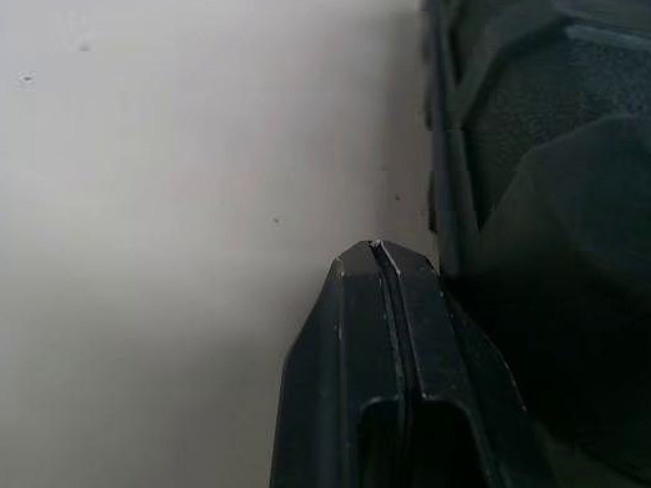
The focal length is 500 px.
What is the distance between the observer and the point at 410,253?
83mm

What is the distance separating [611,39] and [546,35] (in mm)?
11

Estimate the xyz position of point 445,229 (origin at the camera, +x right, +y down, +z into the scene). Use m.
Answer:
(0.022, -0.003, 0.092)

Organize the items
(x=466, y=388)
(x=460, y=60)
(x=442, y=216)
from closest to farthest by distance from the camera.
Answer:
(x=466, y=388)
(x=442, y=216)
(x=460, y=60)

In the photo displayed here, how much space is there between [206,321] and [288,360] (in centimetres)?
4.6

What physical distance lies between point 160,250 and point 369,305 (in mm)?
67

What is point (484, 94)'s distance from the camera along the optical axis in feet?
0.33

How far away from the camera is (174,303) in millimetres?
109

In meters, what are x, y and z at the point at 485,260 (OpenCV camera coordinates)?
(0.024, 0.002, 0.074)

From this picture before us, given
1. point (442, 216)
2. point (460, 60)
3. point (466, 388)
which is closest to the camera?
point (466, 388)

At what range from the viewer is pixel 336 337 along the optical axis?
65mm

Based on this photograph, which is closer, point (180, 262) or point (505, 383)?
point (505, 383)

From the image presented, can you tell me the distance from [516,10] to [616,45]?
0.02 m

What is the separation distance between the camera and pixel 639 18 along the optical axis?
91 millimetres

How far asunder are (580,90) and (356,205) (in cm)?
7.1

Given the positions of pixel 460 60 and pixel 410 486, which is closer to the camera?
pixel 410 486

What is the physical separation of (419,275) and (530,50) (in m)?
0.05

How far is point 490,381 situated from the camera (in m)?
0.06

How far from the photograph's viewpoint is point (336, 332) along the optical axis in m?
0.07

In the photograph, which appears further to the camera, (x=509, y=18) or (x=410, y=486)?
(x=509, y=18)

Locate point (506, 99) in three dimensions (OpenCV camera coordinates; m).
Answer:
(0.034, -0.027, 0.091)

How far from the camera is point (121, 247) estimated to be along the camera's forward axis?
0.383 ft

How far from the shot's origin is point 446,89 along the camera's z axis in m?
0.12
